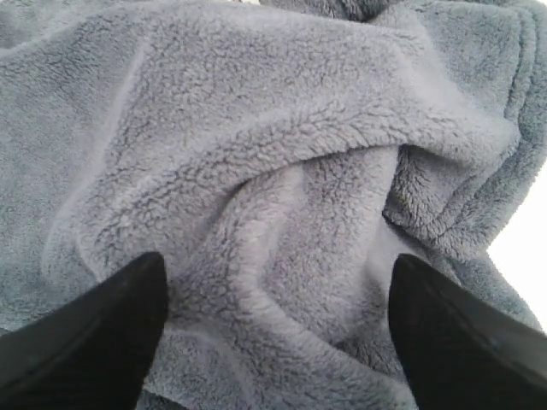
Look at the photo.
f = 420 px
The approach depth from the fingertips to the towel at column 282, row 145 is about 12 mm.
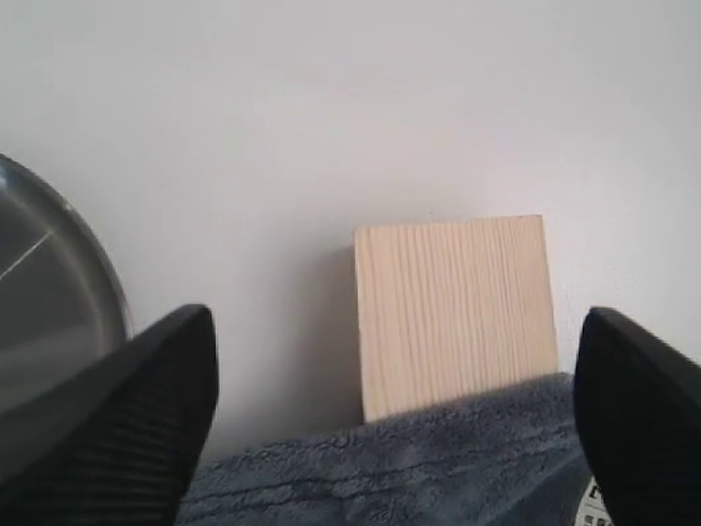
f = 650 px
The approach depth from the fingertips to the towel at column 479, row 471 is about 95 mm.
